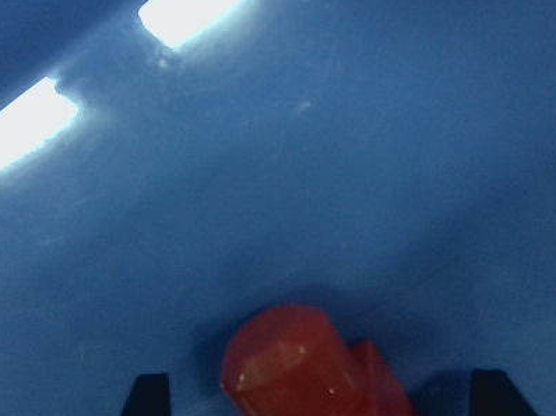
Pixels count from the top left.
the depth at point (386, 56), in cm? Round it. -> It's about 14cm away.
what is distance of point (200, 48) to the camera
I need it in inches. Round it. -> I'd say 5in.
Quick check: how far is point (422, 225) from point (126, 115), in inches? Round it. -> Straight line: 3in.
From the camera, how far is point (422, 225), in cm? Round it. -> Close to 15cm.
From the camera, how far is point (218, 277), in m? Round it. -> It's roughly 0.16m from the lens.
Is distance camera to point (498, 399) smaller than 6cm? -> No.
